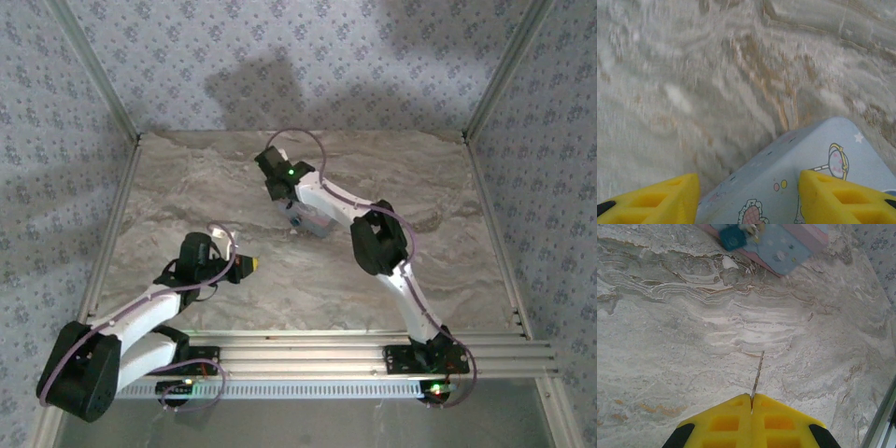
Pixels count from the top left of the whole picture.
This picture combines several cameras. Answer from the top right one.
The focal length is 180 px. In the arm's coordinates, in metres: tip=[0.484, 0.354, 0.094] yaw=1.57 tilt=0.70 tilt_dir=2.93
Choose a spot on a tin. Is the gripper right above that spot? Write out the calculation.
Tin: at (803, 163)
Going straight down, the gripper lands at: (748, 180)
Gap right in the picture ~ 0.031 m
Gap up in the picture ~ 0.008 m
Picture right, in the arm's axes = (cos(yaw), sin(yaw)) = (cos(1.57), sin(1.57)) = (0.001, 1.000)
Picture up, in the arm's axes = (-sin(yaw), cos(yaw)) = (-1.000, 0.001)
Move = gap right * picture right + gap up * picture up = 0.031 * (0.001, 1.000) + 0.008 * (-1.000, 0.001) = (-0.008, 0.031) m
Goal = tip + move = (0.484, 0.354) + (-0.008, 0.031) = (0.476, 0.385) m
Length of the move = sqrt((-0.008)**2 + 0.031**2) = 0.032 m
Lined up (within 0.02 m)? 0.032 >= 0.02, so no
